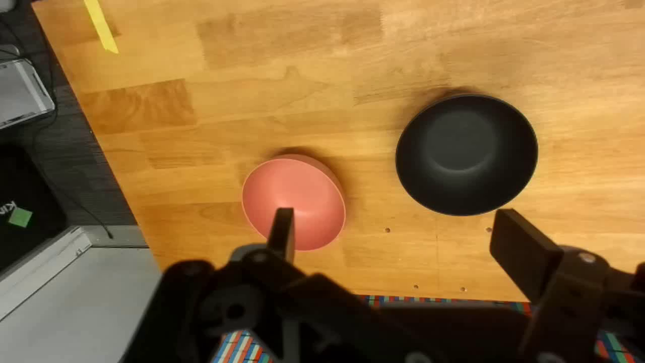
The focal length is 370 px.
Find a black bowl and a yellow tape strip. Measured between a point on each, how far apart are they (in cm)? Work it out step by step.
Black bowl: pixel (466, 154), depth ≈ 53.7 cm
Yellow tape strip: pixel (102, 25), depth ≈ 57.9 cm
Offset across the image ≈ 59.0 cm
Depth offset = 57.9 - 53.7 = 4.2 cm
Straight-line distance = sqrt(offset across the image^2 + depth offset^2) = sqrt(59.0^2 + 4.2^2) = 59.1 cm
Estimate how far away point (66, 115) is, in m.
1.729
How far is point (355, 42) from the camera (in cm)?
50.0
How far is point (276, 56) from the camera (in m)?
0.536
